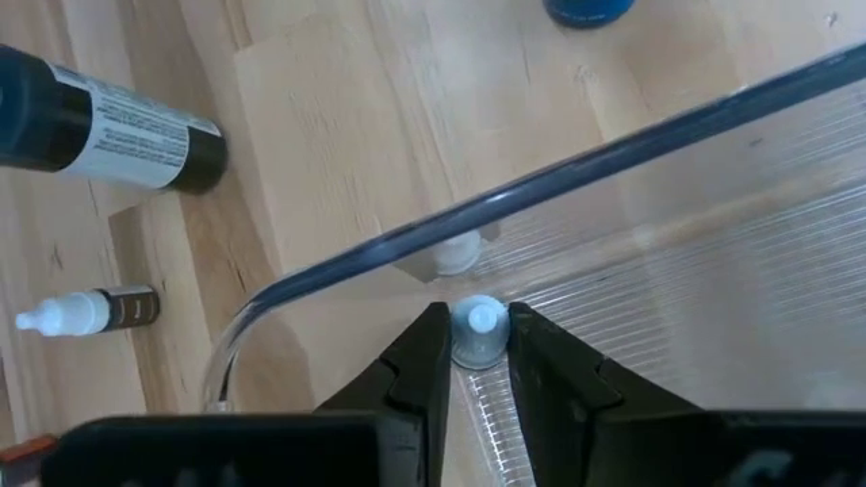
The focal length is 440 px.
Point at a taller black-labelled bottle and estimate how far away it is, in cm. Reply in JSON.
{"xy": [85, 129], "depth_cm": 13.4}
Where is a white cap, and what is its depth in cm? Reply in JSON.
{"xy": [73, 313], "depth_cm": 16.7}
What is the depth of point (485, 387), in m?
0.16
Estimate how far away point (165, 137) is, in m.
0.16
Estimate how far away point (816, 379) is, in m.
0.13
